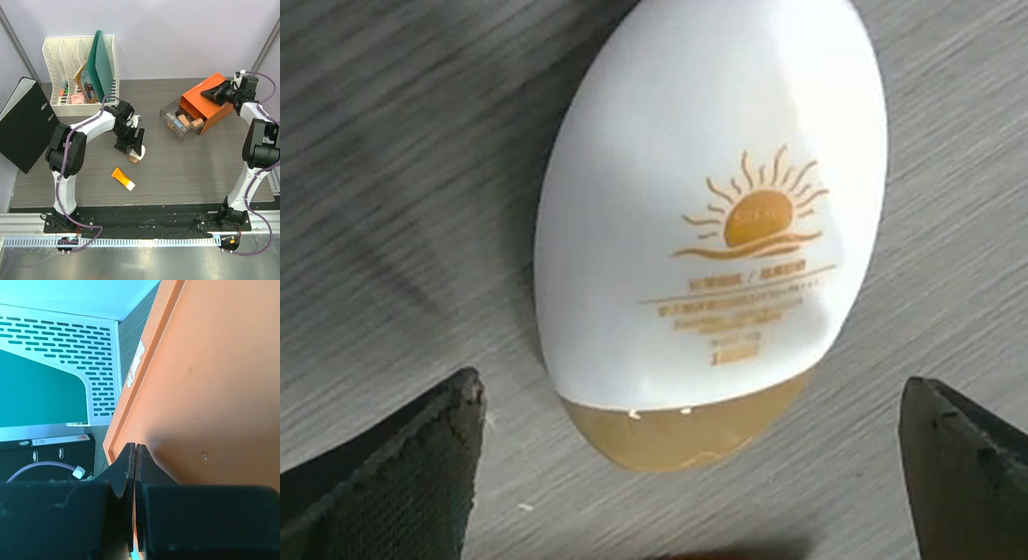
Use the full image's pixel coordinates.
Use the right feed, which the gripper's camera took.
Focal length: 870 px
Prompt: closer to camera: point column 859, row 430 or point column 461, row 1?
a: point column 461, row 1 b: point column 859, row 430
Response: a

Prompt: Am I right that point column 788, row 530 is closer to the camera than the white oval compact seen at column 713, row 197, or not?
a: Yes b: No
Response: b

Prompt: closer one? point column 389, row 43 / point column 581, row 473
a: point column 581, row 473 b: point column 389, row 43
Response: b

Prompt: I want to know how far point column 461, row 1 is from the white oval compact seen at column 713, row 197.
a: 4.4 cm b: 13.3 cm c: 7.7 cm d: 2.6 cm
Response: a

Prompt: So how far is point column 389, row 43 from point column 581, row 473?
a: 41.2 cm b: 79.4 cm c: 11.1 cm d: 21.4 cm
Response: c

Prompt: What depth would a depth sensor at the camera report for point column 691, row 338?
a: 14.5 cm b: 35.8 cm c: 22.8 cm d: 9.2 cm
Response: a

